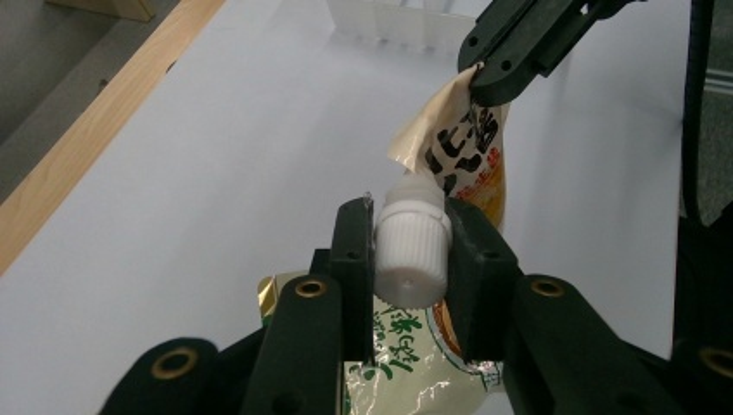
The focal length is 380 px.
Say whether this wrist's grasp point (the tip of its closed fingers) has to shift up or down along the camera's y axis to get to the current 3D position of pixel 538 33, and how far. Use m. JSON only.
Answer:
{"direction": "up", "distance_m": 0.057}

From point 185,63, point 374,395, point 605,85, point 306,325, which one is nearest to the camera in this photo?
point 306,325

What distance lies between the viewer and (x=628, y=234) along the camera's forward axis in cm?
27.4

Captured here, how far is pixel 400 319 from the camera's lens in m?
0.257

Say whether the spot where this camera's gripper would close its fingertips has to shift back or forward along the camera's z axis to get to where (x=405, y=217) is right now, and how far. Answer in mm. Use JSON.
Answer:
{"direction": "back", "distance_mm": 19}

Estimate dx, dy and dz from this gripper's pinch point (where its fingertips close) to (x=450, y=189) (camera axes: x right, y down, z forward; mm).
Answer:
(24, -15, 39)

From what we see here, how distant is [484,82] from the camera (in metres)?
0.115

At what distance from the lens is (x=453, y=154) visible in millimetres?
142

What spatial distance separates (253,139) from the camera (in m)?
0.353

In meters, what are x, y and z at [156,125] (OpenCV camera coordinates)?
(-0.211, -0.083, 0.375)

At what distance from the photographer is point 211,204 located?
326 millimetres

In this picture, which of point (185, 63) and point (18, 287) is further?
point (185, 63)

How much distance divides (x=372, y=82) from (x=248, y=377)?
0.340 metres

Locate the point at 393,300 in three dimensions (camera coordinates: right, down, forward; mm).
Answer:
(7, 23, 93)

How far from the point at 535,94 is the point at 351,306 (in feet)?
1.073

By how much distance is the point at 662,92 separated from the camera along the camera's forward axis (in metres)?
0.325

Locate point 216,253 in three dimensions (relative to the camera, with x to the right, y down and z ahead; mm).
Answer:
(-122, 37, 305)

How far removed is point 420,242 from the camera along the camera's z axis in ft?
0.297

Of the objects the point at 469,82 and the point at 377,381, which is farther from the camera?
the point at 377,381

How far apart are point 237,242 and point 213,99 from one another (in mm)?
166

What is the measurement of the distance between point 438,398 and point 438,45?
314mm

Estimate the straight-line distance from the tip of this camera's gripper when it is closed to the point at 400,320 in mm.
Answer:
160

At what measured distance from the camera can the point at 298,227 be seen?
0.307 meters

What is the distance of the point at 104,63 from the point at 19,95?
30.5 centimetres

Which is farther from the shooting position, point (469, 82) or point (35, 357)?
point (35, 357)

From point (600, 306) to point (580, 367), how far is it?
242 millimetres

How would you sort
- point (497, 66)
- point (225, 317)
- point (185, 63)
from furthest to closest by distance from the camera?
point (185, 63) → point (225, 317) → point (497, 66)
